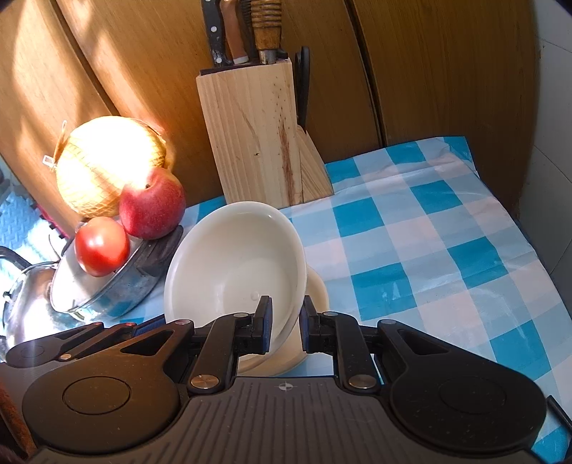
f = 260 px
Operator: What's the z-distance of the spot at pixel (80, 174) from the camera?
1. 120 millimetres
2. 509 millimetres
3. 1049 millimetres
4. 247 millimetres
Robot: 4
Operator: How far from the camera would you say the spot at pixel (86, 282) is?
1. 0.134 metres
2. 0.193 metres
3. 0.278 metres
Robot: 3
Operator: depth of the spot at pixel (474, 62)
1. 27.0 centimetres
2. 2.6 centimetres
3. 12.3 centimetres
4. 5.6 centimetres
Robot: 1
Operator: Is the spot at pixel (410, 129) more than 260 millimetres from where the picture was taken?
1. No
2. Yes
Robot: 2
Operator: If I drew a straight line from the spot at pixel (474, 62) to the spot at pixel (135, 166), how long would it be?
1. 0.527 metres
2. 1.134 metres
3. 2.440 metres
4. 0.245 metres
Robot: 1
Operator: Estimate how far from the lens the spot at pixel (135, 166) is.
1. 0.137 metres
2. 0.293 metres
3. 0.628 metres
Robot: 2
